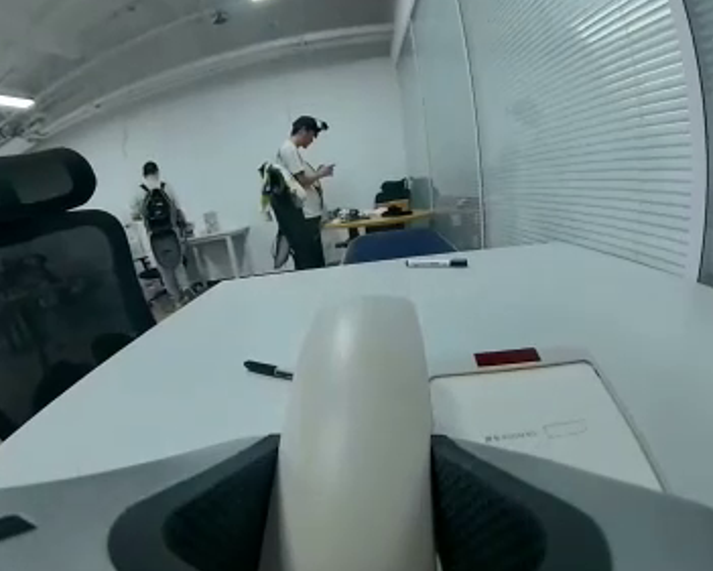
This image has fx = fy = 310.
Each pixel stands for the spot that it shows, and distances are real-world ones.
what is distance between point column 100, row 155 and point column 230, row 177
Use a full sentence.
Measured point to point, point column 100, row 155 and point column 230, row 177 are 2203 mm apart.
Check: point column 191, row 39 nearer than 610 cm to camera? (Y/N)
Y
